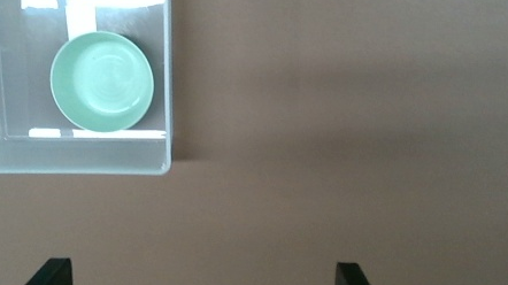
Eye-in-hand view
Q1. Does the left half of the photo contain more or less of the small glossy mint-green bowl at 100,70 than the right half?
A1. more

Q2. To slide the small glossy mint-green bowl at 100,70 away from the centre of the photo, which side of it should I push, right or left?
A2. right

